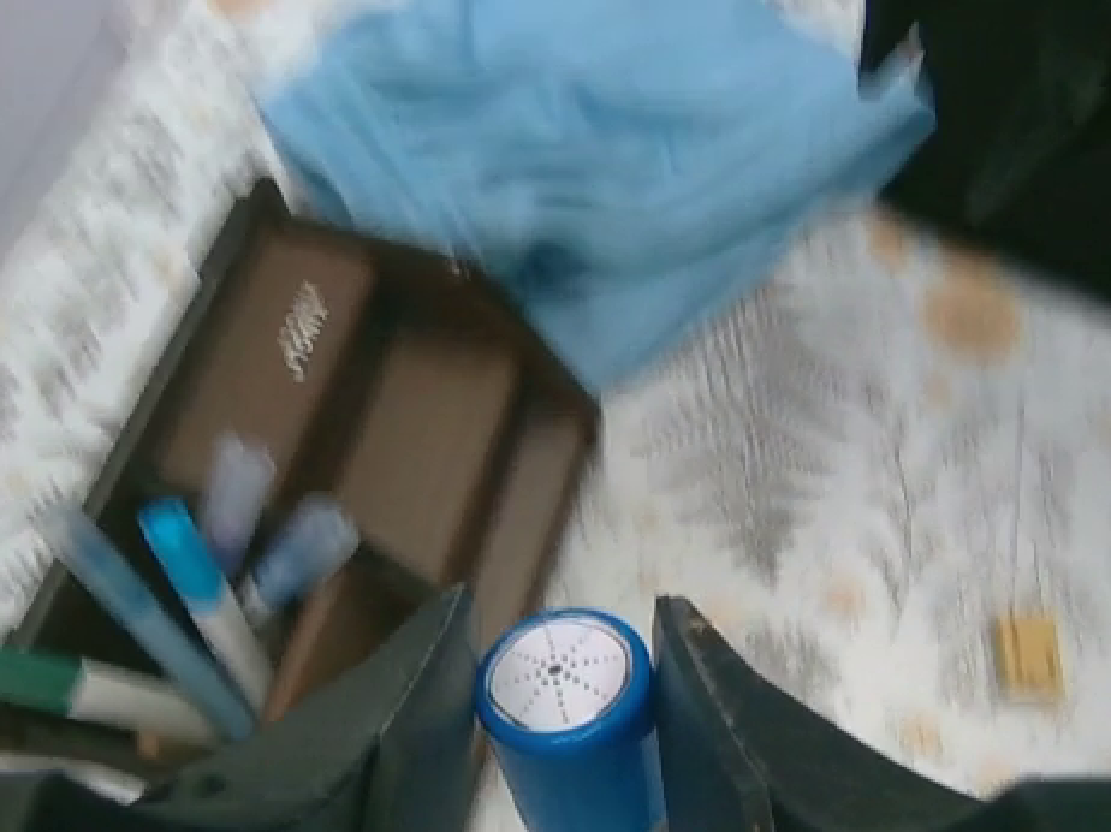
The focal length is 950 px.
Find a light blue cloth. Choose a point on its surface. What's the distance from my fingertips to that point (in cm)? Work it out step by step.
Where the fingertips would meet: at (564, 613), depth ≈ 14.9 cm
Light blue cloth: at (583, 116), depth ≈ 45.8 cm
Forward = object depth - fingertip depth = 45.8 - 14.9 = 30.9 cm
Right of the fingertips ≈ 0.6 cm
Down from the fingertips ≈ -20.4 cm
Straight-line distance = sqrt(forward^2 + right^2 + down^2) = sqrt(30.9^2 + 0.6^2 + (-20.4)^2) = 37.0 cm
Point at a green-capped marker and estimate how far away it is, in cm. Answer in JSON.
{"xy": [97, 693], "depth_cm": 25.5}
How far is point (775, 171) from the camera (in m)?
0.442
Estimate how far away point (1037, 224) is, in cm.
44.4
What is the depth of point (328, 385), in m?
0.307
